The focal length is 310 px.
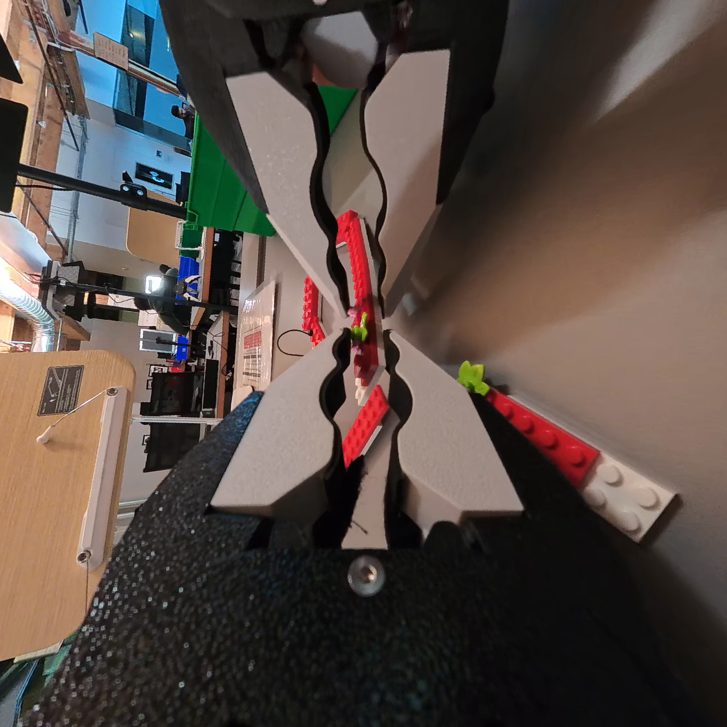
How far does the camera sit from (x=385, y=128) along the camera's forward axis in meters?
0.098

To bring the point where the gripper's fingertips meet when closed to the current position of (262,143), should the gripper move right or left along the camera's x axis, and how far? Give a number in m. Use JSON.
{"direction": "left", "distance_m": 0.035}

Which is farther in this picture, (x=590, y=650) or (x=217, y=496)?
(x=217, y=496)

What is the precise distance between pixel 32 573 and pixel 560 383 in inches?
20.66

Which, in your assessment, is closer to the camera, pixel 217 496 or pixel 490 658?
pixel 490 658

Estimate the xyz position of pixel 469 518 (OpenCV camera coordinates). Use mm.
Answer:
(22, 32, 62)

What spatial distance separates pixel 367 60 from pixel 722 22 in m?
0.093

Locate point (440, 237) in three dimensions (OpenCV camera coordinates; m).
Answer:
(0.038, -0.062, 0.150)

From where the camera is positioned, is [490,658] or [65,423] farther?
[65,423]

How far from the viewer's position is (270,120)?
0.099 m

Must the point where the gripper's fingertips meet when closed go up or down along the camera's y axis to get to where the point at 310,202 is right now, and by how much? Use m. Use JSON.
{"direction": "up", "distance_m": 0.046}

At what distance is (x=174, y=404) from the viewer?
309.6 cm

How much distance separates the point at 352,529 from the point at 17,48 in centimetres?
836.2

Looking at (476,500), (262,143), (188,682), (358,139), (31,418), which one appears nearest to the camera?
(188,682)

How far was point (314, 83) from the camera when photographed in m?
0.112

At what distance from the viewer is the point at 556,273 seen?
103 millimetres

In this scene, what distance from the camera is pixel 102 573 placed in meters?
0.338

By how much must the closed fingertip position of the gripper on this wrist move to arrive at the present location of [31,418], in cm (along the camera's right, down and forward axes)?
(-42.3, 8.5, 23.6)

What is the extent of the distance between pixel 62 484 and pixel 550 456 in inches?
20.18

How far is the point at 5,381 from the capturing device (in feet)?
1.309

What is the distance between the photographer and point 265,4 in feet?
0.259

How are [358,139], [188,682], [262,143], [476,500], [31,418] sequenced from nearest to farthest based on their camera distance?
[188,682] → [476,500] → [262,143] → [358,139] → [31,418]

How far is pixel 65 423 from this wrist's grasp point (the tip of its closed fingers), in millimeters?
465

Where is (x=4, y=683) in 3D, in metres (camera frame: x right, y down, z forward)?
(-5.165, 4.609, 4.391)

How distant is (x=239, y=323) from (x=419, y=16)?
55.7 cm

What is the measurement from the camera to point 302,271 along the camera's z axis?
0.311m

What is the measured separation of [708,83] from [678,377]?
7.4 centimetres
